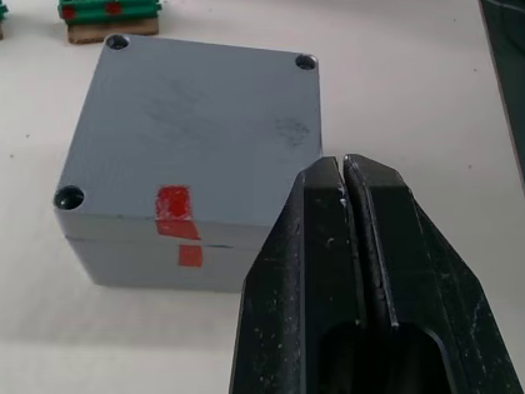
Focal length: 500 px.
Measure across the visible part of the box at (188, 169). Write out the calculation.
Actual span ≈ 8.8 cm
Edges: (175, 288), (202, 43)
Apparent span = √((202 − 175)² + (288 − 43)²) = 246 px
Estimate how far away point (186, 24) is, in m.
0.265
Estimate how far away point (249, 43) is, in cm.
26.3
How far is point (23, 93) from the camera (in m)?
0.225
